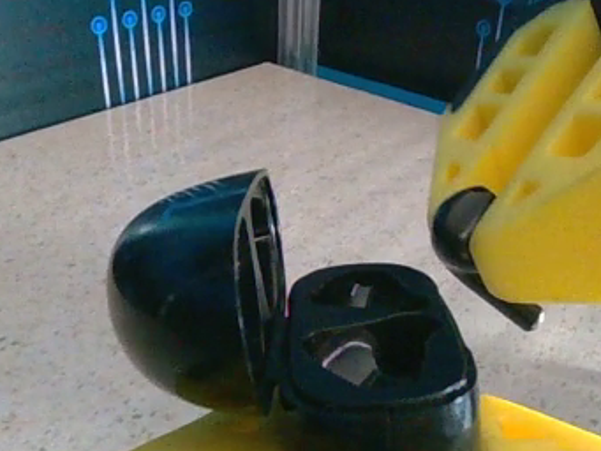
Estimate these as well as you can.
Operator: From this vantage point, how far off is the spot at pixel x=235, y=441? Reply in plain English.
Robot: Approximately 7.5 cm.
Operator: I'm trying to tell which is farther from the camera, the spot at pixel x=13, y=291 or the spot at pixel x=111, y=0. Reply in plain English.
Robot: The spot at pixel x=111, y=0, it's more distant.
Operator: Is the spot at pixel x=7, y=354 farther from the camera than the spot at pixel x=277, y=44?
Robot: no
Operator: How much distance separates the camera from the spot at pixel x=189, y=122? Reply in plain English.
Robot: 70.4 cm or so.
